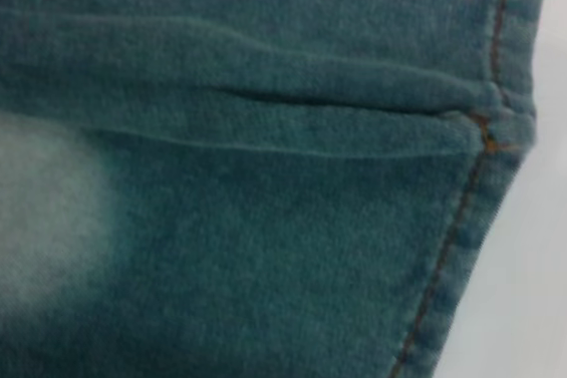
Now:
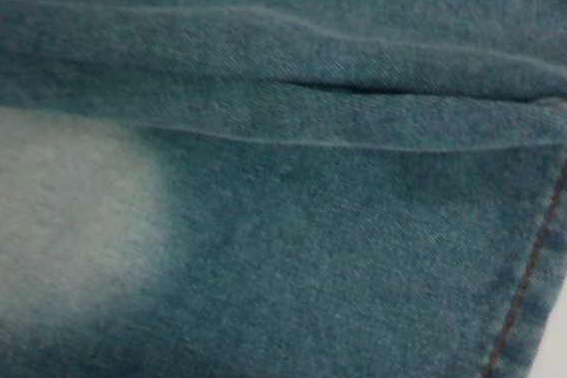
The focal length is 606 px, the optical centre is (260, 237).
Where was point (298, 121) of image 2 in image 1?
[230, 127]
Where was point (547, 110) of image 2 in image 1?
[447, 123]
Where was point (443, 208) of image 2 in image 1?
[365, 208]
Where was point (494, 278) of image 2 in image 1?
[409, 272]
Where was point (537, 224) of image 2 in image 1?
[447, 223]
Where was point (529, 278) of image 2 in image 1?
[440, 271]
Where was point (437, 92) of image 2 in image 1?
[356, 104]
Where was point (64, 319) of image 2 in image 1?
[13, 309]
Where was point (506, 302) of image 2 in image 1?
[419, 293]
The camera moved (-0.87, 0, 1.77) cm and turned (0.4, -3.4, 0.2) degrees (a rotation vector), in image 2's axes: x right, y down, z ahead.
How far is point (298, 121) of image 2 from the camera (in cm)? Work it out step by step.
In image 1: (230, 127)
Lens distortion: small
With the camera's turn undone = (230, 127) rotated by (-0.4, 3.4, -0.2) degrees = (266, 132)
Disparity in x = 266 − 298 = -32 px
Pixels from centre = 266 − 260 = 6 px
Depth = (focal length × move right − pixels from centre × move ahead) ÷ disparity = (606 × (-0.87) − 6 × 1.77) ÷ (-32) = (-527.22 − 10.62) ÷ (-32) = -537.84 ÷ (-32) = 16.8 cm
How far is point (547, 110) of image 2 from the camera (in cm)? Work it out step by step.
In image 1: (447, 123)
Lens distortion: small
With the camera's turn undone = (447, 123) rotated by (-0.4, 3.4, -0.2) degrees = (486, 124)
Disparity in x = 486 − 547 = -61 px
Pixels from centre = 486 − 260 = 226 px
Depth = (focal length × move right − pixels from centre × move ahead) ÷ disparity = (606 × (-0.87) − 226 × 1.77) ÷ (-61) = (-527.22 − 400.02) ÷ (-61) = -927.24 ÷ (-61) = 15.2 cm
